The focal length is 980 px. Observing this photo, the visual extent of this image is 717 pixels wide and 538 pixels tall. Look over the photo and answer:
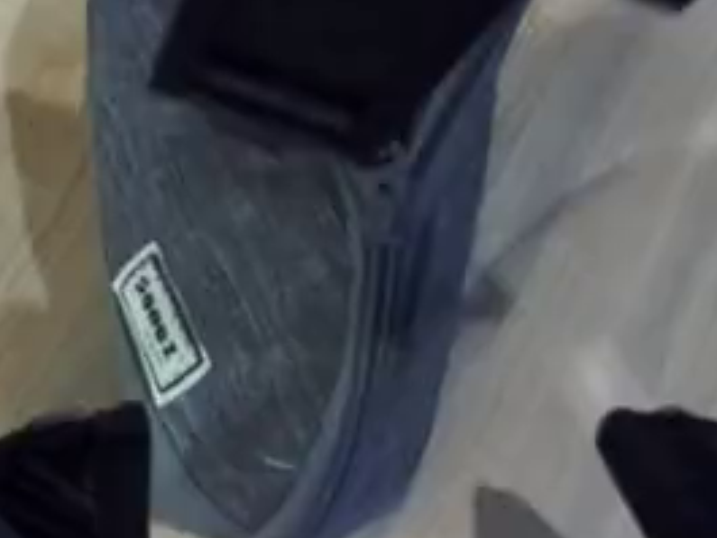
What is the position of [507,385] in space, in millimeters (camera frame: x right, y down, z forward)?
(43, 35, 307)

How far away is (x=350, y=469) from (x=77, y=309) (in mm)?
104

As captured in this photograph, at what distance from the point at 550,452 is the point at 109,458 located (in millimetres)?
166

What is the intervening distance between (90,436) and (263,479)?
0.061m

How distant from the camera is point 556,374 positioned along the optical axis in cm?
31.3

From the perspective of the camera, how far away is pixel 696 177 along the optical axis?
35.9 centimetres

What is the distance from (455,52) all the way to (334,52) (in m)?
0.016

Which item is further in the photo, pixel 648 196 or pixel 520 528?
pixel 648 196

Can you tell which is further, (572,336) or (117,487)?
(572,336)

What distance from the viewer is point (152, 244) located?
0.775 ft

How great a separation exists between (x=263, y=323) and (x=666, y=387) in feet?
0.499

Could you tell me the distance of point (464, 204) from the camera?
22.6 cm

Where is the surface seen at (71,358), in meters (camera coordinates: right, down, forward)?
(-0.082, 0.025, 0.274)

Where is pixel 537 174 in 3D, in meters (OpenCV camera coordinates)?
(0.056, -0.030, 0.344)

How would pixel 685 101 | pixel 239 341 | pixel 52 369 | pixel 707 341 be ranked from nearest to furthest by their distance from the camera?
1. pixel 239 341
2. pixel 52 369
3. pixel 707 341
4. pixel 685 101

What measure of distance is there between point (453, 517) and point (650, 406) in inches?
2.86

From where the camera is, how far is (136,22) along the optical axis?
8.52 inches

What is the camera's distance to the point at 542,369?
0.312 meters

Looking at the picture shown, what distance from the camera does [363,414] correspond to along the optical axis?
0.725 ft

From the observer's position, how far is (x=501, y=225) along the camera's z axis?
33.2 cm

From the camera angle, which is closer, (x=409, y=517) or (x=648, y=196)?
(x=409, y=517)

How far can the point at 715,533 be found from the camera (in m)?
0.184

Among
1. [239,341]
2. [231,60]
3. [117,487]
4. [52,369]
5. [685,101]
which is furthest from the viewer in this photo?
[685,101]
